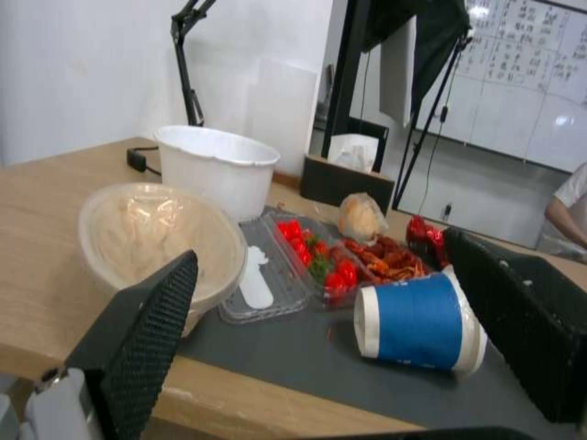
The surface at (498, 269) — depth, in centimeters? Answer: About 8.6 centimeters from the camera.
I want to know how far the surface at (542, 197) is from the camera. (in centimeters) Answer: About 281.9 centimeters from the camera.
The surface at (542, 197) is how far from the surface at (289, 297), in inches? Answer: Around 135.0 inches.
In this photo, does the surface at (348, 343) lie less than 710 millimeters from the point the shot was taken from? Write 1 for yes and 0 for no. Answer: 1
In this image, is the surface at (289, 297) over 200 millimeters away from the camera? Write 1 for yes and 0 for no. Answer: 1
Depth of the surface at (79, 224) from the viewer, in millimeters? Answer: 245 millimeters or so.
